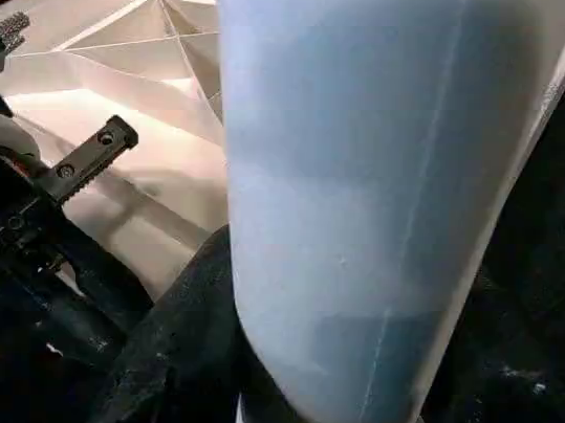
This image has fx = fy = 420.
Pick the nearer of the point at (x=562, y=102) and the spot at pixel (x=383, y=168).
the spot at pixel (x=383, y=168)
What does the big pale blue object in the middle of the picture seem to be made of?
It seems to be made of cloudy, translucent plastic.
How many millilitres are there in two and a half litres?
2,500 millilitres
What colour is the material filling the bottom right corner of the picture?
It is black.
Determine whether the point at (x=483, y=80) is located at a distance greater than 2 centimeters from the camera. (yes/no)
yes
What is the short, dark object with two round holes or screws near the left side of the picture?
A bar with a toothed edge
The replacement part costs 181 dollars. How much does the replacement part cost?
181 dollars
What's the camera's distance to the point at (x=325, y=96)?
4.3 centimeters
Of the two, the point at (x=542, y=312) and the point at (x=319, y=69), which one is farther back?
the point at (x=542, y=312)
